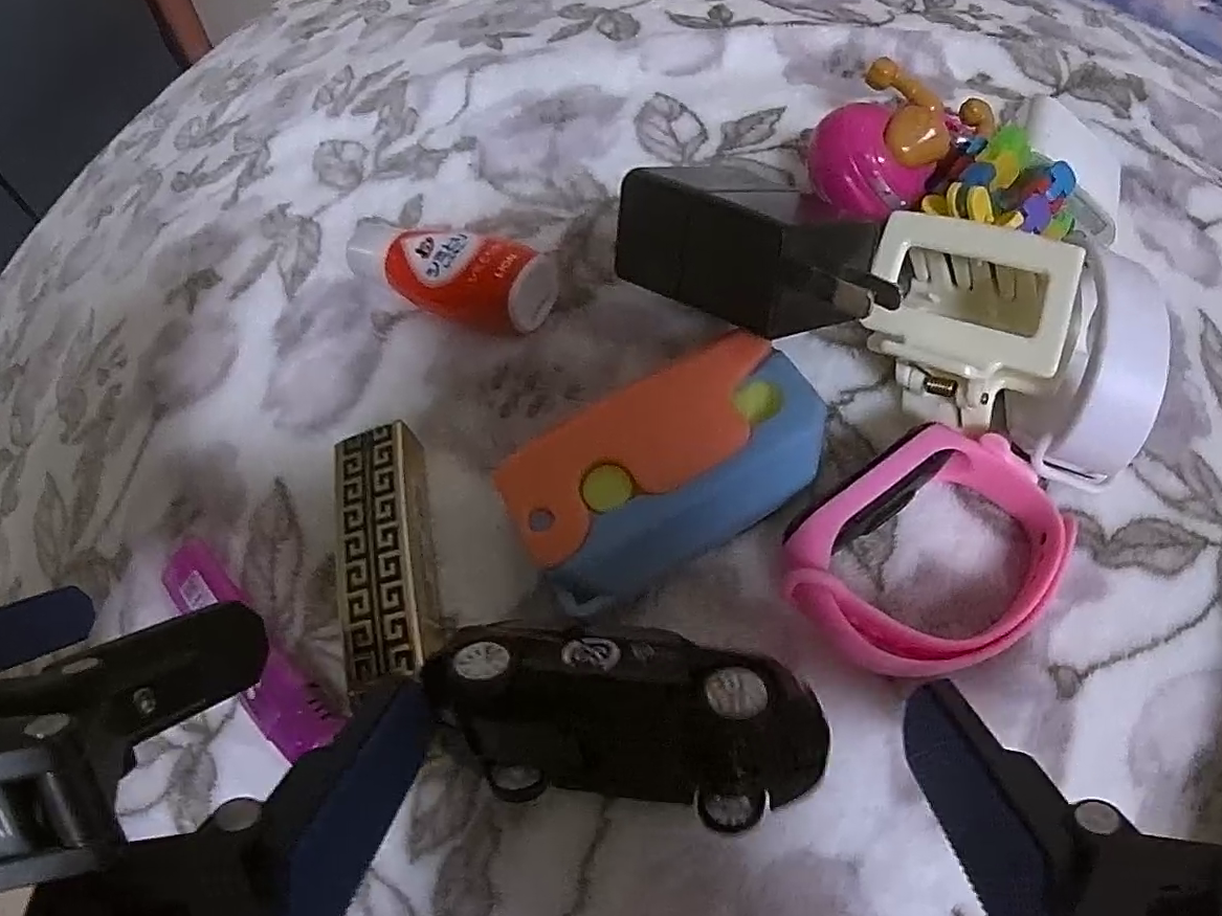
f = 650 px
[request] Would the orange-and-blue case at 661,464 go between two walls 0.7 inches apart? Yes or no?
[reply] No
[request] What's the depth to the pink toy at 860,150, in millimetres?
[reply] The depth is 147 millimetres.
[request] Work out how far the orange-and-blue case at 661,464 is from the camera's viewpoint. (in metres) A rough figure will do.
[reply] Roughly 0.13 metres from the viewpoint.
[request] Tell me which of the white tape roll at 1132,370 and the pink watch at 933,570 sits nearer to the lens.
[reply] The white tape roll, I think.
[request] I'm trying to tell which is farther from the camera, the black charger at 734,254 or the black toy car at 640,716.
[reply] That would be the black charger.
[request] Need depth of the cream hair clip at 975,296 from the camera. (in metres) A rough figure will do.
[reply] It's about 0.13 metres away.
